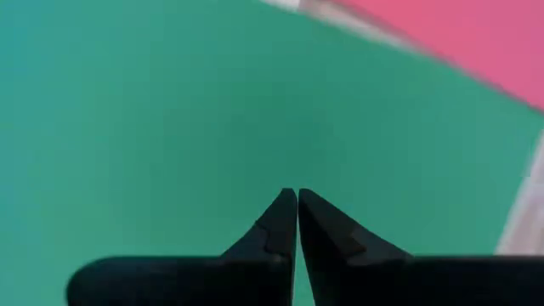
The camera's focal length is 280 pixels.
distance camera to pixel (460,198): 13.1 cm
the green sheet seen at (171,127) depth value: 12.5 cm
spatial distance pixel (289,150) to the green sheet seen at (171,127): 5.5 cm
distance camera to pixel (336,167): 13.0 cm
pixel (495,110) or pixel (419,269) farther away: pixel (495,110)
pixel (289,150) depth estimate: 12.8 cm
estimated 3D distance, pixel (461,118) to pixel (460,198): 3.8 cm
